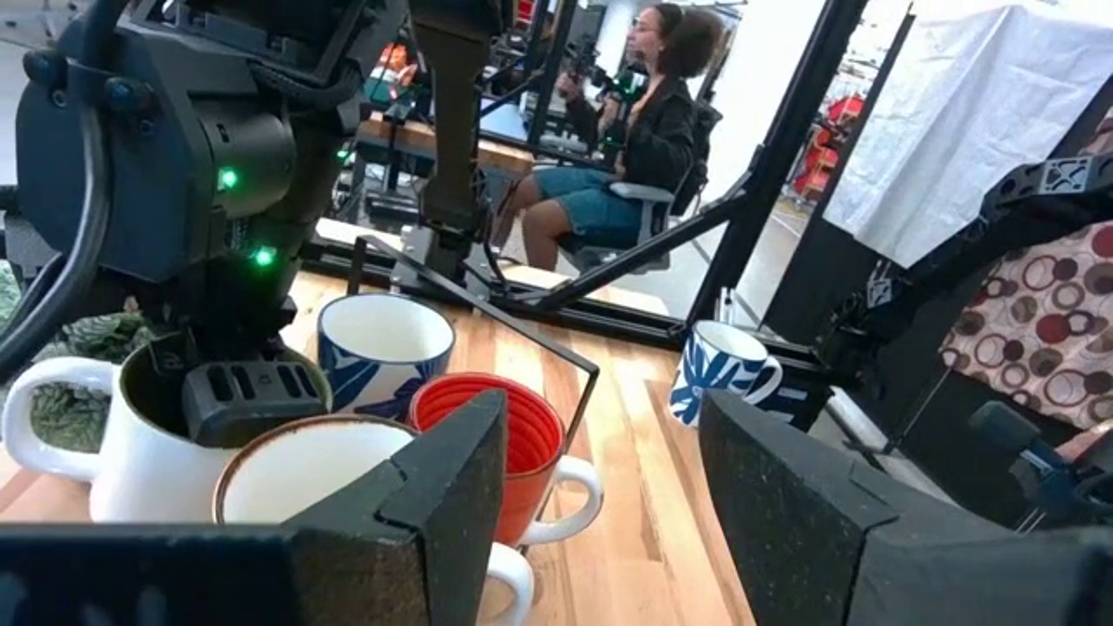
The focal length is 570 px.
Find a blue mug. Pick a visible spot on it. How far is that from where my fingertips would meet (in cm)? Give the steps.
Where the fingertips would meet: pixel (612, 416), depth ≈ 11.0 cm
Blue mug: pixel (385, 336), depth ≈ 36.2 cm
Ahead = object depth - fingertip depth = 36.2 - 11.0 = 25.2 cm
Right of the fingertips ≈ -12.3 cm
Down from the fingertips ≈ -0.7 cm
Total distance = √(ahead² + right² + down²) = √(25.2² + (-12.3)² + (-0.7)²) = 28.1 cm
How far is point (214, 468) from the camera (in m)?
0.242
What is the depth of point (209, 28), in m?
0.211
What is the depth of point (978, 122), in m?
2.047
